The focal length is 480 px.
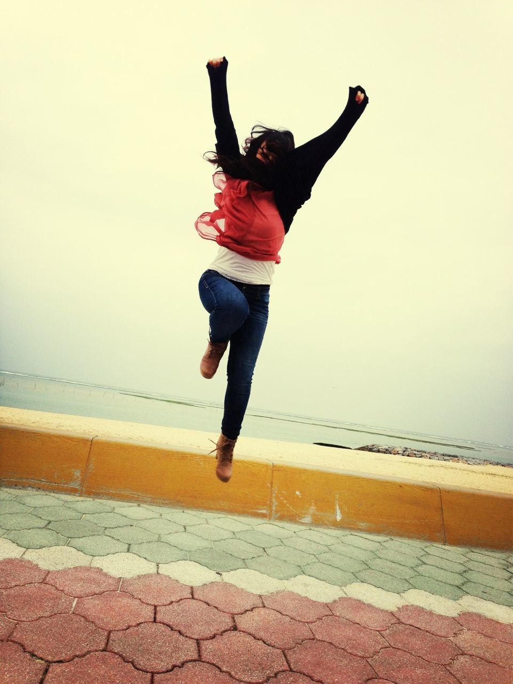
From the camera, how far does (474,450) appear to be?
40.7 meters

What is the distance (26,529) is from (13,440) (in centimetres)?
110

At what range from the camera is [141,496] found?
3.72 meters

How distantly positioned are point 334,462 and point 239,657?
318 centimetres

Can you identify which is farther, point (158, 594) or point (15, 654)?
point (158, 594)

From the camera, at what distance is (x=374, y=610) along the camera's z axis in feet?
8.18

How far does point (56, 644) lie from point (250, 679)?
693 mm

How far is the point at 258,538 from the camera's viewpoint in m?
3.34

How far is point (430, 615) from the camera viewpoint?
254 cm

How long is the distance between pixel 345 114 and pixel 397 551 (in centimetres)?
300

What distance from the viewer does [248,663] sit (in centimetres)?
179

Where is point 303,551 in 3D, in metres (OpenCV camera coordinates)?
(0.32, 1.42, 3.23)

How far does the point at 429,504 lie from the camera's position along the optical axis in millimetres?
3945

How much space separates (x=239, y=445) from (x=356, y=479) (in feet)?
4.62

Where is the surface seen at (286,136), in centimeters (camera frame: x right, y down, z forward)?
(14, -96, 223)

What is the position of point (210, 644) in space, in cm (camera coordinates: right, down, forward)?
(-18, 119, 188)

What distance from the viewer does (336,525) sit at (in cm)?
385

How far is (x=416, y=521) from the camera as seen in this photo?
3.92m

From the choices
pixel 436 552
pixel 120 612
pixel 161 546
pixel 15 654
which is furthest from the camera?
pixel 436 552

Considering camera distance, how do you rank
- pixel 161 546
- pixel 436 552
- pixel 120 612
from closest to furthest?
pixel 120 612 → pixel 161 546 → pixel 436 552

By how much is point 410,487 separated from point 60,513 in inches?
105

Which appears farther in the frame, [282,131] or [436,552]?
[436,552]
